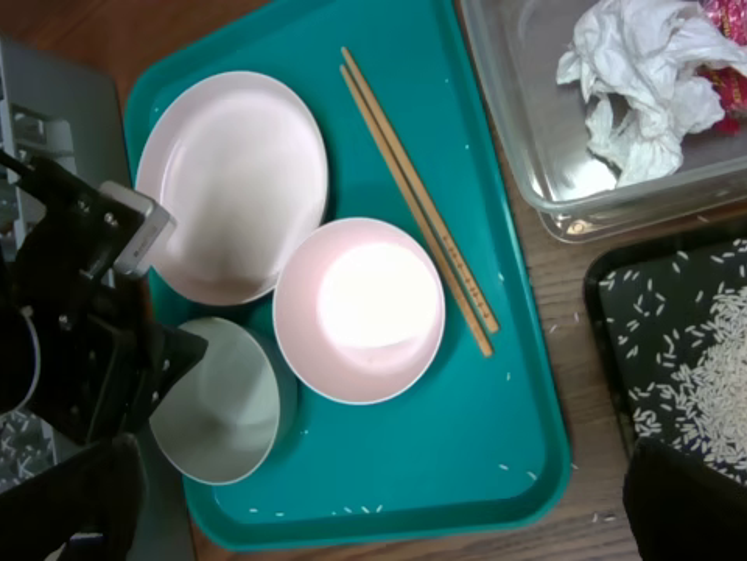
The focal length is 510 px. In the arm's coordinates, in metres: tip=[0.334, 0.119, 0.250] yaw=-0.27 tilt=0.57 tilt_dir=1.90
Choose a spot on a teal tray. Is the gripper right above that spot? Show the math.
Teal tray: at (450, 454)
Spot straight below the gripper: (512, 344)
Offset right in the image: about -0.042 m
Offset up in the image: about -0.077 m
Image right, in the arm's axes = (cos(yaw), sin(yaw)) = (cos(-0.27), sin(-0.27)) = (0.964, -0.267)
Image up, in the arm's axes = (-sin(yaw), cos(yaw)) = (0.267, 0.964)
Move = offset right * image right + offset up * image up = -0.042 * (0.964, -0.267) + (-0.077) * (0.267, 0.964) = (-0.061, -0.063) m
Target = tip + move = (0.334, 0.119) + (-0.061, -0.063) = (0.273, 0.056) m
Length of the move = sqrt((-0.061)^2 + (-0.063)^2) = 0.088 m
Lined up (within 0.02 m)? 0.088 >= 0.02, so no
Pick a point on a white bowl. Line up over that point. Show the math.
White bowl: at (232, 170)
Spot straight below the gripper: (512, 344)
Offset right in the image: about -0.227 m
Offset up in the image: about 0.133 m
Image right, in the arm's axes = (cos(yaw), sin(yaw)) = (cos(-0.27), sin(-0.27)) = (0.964, -0.267)
Image up, in the arm's axes = (-sin(yaw), cos(yaw)) = (0.267, 0.964)
Move = offset right * image right + offset up * image up = -0.227 * (0.964, -0.267) + 0.133 * (0.267, 0.964) = (-0.183, 0.189) m
Target = tip + move = (0.334, 0.119) + (-0.183, 0.189) = (0.151, 0.308) m
Length of the move = sqrt((-0.183)^2 + 0.189^2) = 0.263 m
Lined up to begin with (within 0.02 m)? 0.263 >= 0.02, so no
